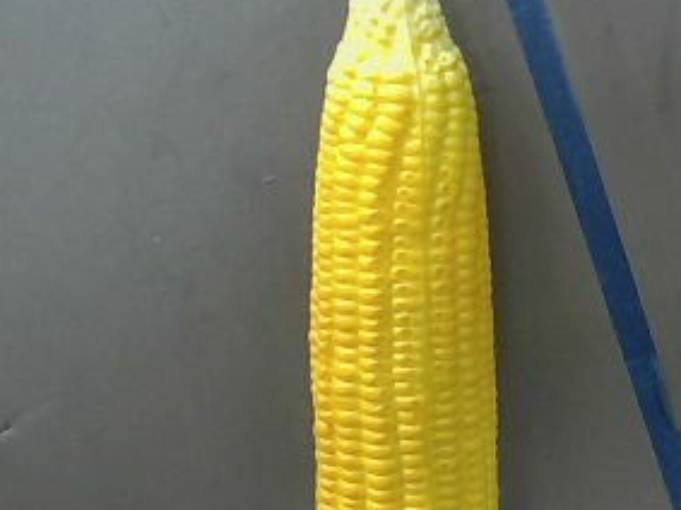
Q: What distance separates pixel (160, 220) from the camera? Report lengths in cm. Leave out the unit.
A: 33.6
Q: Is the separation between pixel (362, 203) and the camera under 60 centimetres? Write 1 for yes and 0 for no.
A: 1
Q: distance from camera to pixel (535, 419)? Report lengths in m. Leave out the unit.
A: 0.335
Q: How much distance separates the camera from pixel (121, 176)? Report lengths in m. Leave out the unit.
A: 0.334
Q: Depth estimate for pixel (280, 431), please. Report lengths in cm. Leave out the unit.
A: 34.9
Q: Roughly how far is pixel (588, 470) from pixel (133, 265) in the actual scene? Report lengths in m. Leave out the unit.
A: 0.149
